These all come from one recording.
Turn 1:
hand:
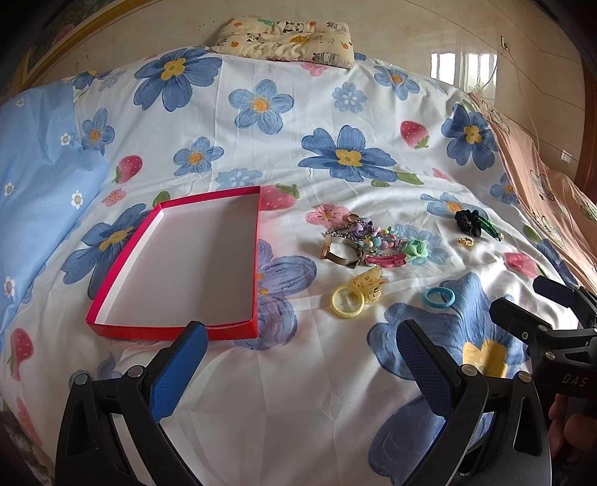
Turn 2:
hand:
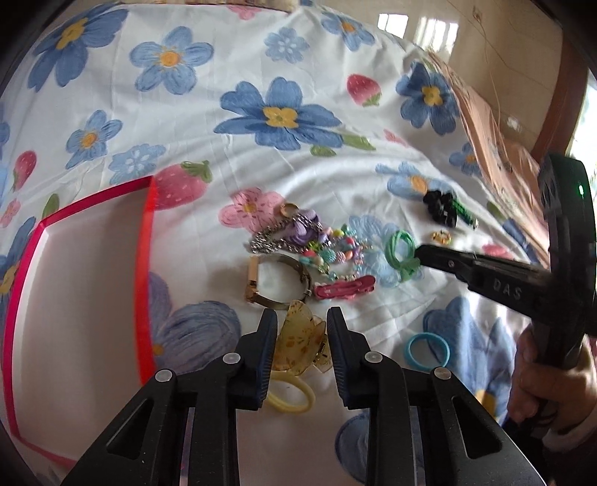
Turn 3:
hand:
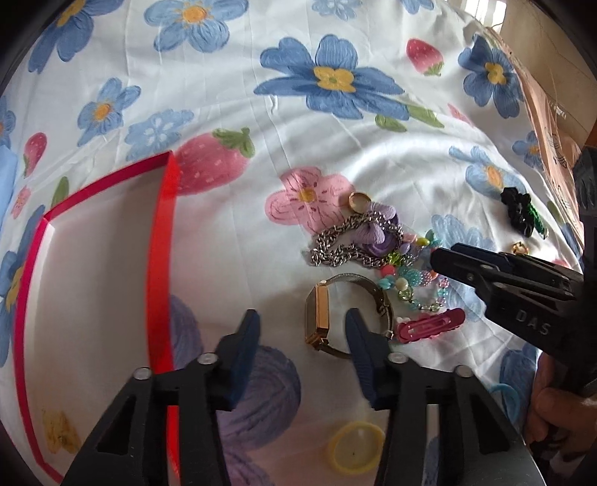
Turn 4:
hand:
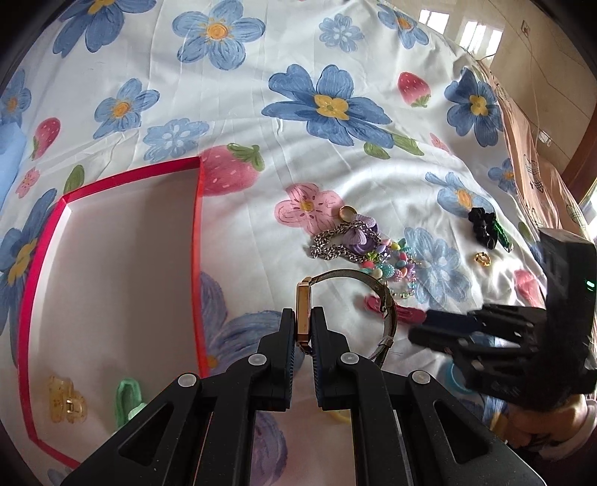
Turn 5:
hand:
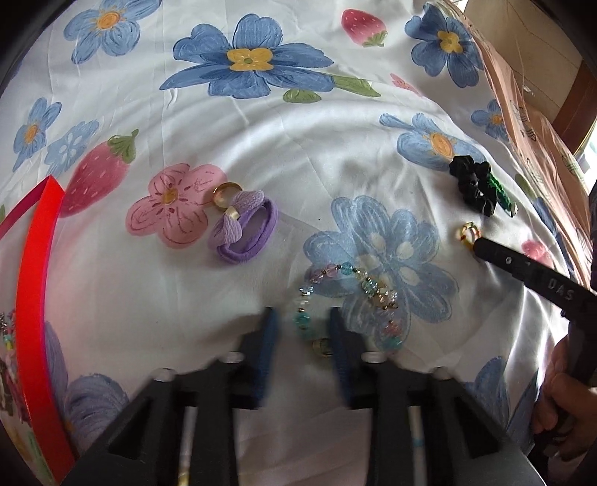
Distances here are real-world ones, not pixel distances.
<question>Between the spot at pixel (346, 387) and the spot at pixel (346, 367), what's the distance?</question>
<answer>0.3 inches</answer>
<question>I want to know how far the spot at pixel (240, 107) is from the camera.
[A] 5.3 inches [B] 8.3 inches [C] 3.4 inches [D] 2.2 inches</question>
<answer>B</answer>
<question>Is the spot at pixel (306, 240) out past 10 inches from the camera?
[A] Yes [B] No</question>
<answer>B</answer>
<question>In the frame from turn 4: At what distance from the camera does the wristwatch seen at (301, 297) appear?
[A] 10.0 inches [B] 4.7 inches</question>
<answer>B</answer>
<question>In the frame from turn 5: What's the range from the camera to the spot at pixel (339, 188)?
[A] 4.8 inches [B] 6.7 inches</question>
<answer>B</answer>
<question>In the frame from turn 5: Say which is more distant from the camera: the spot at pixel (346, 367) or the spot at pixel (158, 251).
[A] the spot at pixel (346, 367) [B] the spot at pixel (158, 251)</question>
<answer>B</answer>
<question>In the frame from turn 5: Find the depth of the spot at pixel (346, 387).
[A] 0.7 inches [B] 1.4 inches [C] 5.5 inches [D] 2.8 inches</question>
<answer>D</answer>
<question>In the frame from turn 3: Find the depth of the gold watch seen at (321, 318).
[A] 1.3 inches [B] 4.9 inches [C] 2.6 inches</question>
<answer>B</answer>
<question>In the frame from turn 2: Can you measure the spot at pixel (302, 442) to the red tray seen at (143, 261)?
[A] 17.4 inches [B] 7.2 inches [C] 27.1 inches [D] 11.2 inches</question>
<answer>B</answer>
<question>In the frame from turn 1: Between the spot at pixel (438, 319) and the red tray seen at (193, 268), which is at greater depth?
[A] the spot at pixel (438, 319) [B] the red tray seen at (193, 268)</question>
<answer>B</answer>
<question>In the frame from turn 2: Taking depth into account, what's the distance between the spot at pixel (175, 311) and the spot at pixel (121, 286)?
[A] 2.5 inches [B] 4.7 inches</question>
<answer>A</answer>
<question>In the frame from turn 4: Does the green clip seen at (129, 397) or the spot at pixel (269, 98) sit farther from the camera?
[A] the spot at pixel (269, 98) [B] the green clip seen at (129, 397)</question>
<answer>A</answer>
